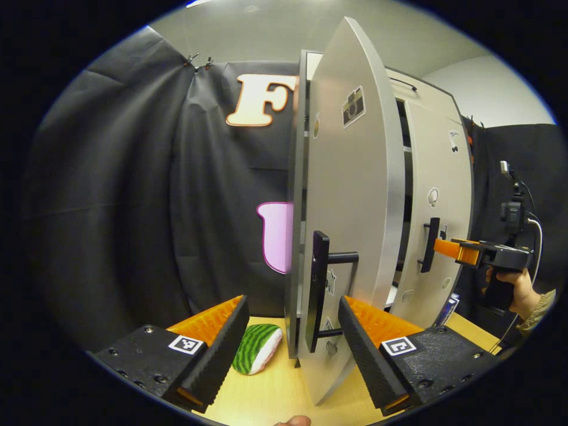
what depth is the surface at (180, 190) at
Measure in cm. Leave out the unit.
57.3
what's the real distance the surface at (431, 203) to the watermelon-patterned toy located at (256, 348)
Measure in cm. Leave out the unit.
65.5
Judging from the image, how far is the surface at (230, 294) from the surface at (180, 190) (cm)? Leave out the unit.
50.2
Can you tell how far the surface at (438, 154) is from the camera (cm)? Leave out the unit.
32.8
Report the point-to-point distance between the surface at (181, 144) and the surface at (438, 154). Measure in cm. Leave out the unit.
77.9
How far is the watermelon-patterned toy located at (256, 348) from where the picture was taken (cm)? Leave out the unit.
42.9
